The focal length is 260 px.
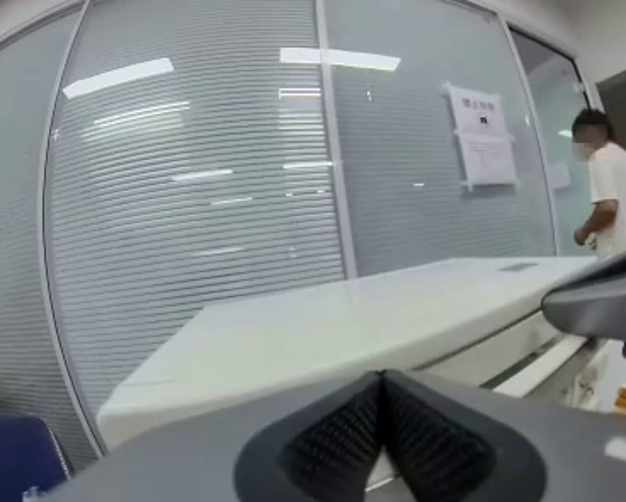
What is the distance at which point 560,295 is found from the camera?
113 mm

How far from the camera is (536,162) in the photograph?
0.91 m

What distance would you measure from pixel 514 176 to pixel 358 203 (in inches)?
30.03

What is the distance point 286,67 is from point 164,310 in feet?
2.94

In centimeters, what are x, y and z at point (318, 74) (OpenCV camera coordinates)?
(-0.2, -63.1, 81.2)

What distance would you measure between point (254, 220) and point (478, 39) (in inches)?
54.46

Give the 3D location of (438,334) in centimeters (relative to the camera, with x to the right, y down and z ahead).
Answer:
(6.5, 4.6, 12.2)

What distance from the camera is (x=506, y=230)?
2.912ft

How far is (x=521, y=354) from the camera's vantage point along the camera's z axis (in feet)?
0.41

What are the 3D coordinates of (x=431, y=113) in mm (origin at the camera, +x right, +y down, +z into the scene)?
(444, -550, 853)

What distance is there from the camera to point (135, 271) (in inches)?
29.56

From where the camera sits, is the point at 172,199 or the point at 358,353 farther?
the point at 172,199

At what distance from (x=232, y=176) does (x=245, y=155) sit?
0.254ft

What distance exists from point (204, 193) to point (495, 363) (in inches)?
32.53

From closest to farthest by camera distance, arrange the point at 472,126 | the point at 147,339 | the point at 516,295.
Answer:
the point at 516,295 < the point at 147,339 < the point at 472,126

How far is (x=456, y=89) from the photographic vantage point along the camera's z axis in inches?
33.92

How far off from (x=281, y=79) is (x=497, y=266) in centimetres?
89.3

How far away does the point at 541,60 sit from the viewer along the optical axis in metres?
1.00

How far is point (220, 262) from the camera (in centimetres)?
77.9

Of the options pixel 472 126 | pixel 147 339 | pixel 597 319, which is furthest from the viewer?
pixel 472 126

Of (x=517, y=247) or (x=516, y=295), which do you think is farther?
(x=517, y=247)

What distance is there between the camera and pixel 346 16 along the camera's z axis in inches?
32.40

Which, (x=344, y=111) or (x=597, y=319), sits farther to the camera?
(x=344, y=111)
